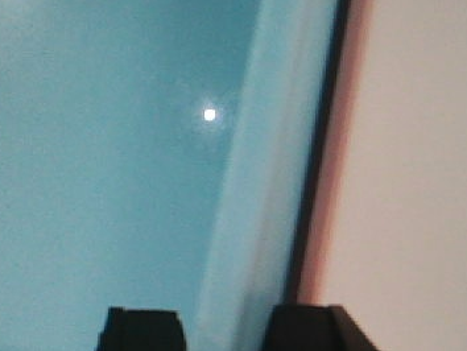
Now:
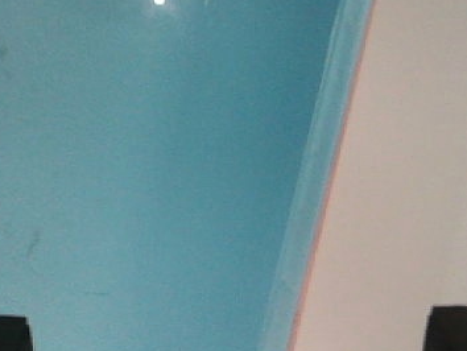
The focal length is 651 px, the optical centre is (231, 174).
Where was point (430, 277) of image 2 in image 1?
out of view
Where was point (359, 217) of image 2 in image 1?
[378, 220]
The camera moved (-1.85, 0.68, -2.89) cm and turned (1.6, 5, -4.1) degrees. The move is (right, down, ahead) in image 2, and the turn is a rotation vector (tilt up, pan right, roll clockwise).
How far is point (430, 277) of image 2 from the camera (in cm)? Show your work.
In image 1: out of view, so can't triangulate
Depth by eye ≈ 21.8 cm
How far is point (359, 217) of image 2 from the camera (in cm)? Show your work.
In image 1: (378, 220)
Lens distortion: small
With the camera's turn undone = (378, 220) rotated by (-1.6, -5, 4.1) degrees = (315, 246)
Parallax in x = 315 − 359 = -44 px
Pixels from centre = 315 − 231 = 84 px
Depth = (focal length × move right − pixels from centre × move ahead) / parallax = (651 × (-1.85) − 84 × (-2.89)) / (-44) = (-1204.35 − (-242.76)) / (-44) = -961.59 / (-44) = 21.9 cm
